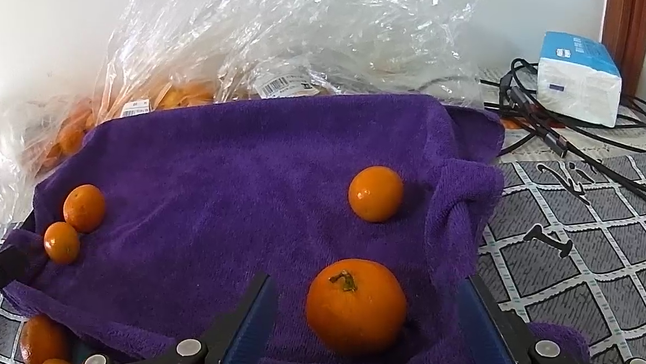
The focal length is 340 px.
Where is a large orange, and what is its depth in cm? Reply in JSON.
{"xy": [356, 304], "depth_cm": 12.5}
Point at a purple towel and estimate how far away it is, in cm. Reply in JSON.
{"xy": [218, 194], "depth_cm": 22.6}
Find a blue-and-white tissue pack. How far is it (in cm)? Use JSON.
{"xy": [577, 81], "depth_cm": 26.6}
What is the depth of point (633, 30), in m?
0.332
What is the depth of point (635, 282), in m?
0.147
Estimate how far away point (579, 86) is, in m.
0.267
